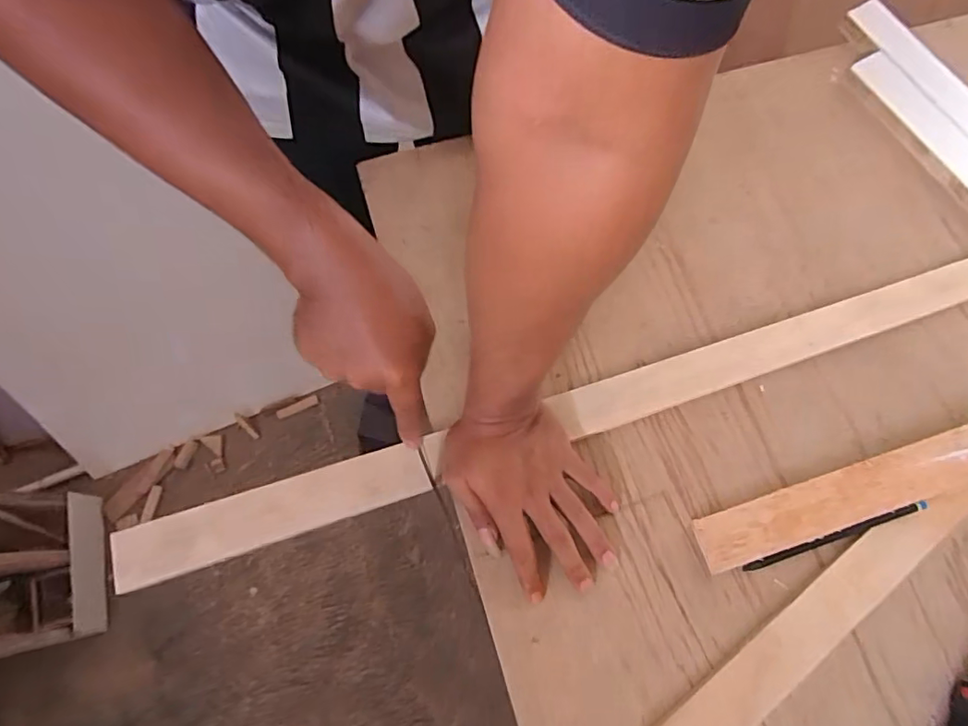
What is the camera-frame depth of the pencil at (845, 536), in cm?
46.4
